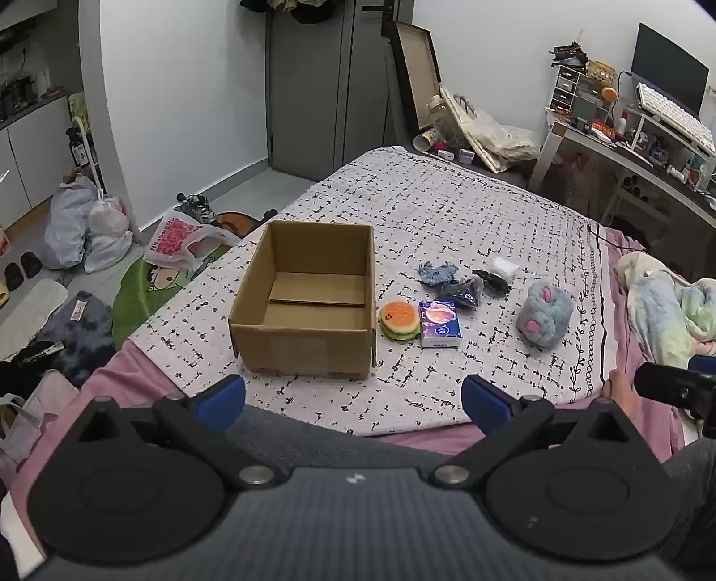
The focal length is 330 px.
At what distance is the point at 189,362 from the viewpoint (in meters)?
0.389

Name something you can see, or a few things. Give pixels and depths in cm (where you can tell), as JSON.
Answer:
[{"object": "blue cloth", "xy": [438, 274], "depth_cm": 51.1}, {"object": "burger-shaped squishy", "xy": [399, 321], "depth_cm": 43.3}, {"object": "fluffy blue plush", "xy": [543, 314], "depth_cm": 39.7}, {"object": "blue tissue pack", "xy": [439, 323], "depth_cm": 43.0}, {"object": "patterned bedspread", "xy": [448, 214], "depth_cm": 69.0}, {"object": "cluttered desk", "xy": [635, 143]}]

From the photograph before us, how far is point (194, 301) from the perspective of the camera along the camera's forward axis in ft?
1.491

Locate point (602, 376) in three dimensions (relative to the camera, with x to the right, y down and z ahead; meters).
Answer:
(0.383, 0.121, 0.401)

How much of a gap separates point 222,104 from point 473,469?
5.640 ft

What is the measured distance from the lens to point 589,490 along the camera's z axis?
45 mm

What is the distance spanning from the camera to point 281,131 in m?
1.667

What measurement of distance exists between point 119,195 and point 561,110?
1.749 metres

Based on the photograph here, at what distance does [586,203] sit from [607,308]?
70.0cm

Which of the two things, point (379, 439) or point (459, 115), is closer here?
point (379, 439)

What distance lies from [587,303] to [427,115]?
2.859 ft

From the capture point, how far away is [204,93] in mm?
1193

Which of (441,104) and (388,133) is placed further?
(388,133)

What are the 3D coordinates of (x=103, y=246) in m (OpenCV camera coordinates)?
(-1.058, -0.218, 1.095)

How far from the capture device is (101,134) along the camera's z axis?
925 millimetres

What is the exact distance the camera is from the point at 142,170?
1.108 m

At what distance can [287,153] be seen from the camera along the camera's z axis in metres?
1.746

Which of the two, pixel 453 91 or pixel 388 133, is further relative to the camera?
pixel 388 133
